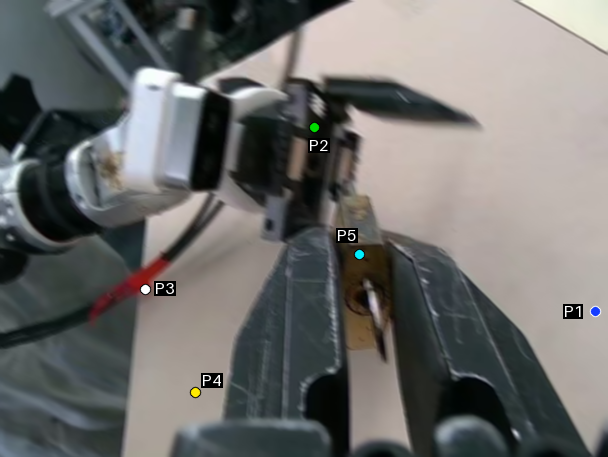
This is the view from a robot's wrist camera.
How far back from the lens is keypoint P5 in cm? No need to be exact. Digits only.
9
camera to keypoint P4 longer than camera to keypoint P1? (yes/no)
yes
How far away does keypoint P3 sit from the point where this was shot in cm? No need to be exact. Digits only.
38
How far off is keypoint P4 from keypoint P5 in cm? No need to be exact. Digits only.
23
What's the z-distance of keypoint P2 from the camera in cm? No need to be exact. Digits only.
23
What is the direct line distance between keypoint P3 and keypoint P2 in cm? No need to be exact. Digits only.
21
